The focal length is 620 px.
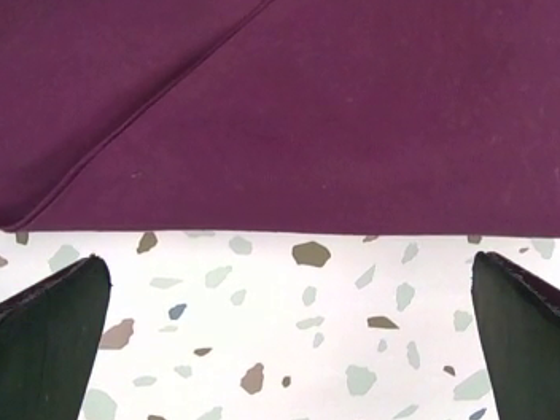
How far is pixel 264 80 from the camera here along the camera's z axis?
249 mm

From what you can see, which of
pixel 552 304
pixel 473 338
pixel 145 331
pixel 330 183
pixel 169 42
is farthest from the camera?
pixel 473 338

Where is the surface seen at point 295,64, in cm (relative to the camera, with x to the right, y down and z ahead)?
(0.6, -5.9, 24.9)

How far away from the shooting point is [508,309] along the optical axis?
0.122m

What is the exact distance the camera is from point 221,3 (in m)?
0.241

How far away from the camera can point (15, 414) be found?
0.351 feet

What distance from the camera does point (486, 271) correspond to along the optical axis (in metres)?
0.137

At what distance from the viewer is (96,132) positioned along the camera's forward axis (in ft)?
0.848

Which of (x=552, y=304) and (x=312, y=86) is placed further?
(x=312, y=86)

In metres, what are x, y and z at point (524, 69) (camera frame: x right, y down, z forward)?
(0.100, -0.058, 0.244)

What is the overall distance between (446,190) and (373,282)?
0.071 meters

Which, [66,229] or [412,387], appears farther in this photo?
[412,387]

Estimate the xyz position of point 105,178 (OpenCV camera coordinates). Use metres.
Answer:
(-0.068, -0.013, 0.249)

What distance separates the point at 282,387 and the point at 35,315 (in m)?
0.242

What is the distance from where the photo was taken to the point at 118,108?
0.837ft

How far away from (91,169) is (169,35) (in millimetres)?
61

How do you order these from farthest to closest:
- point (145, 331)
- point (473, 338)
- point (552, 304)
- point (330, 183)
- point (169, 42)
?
1. point (473, 338)
2. point (145, 331)
3. point (330, 183)
4. point (169, 42)
5. point (552, 304)

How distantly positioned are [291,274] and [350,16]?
128 millimetres

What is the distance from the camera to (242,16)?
0.800ft

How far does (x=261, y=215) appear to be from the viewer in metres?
0.272

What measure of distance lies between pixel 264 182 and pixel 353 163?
3.9cm

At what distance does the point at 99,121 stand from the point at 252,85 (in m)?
0.064

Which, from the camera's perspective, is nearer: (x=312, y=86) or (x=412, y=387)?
(x=312, y=86)
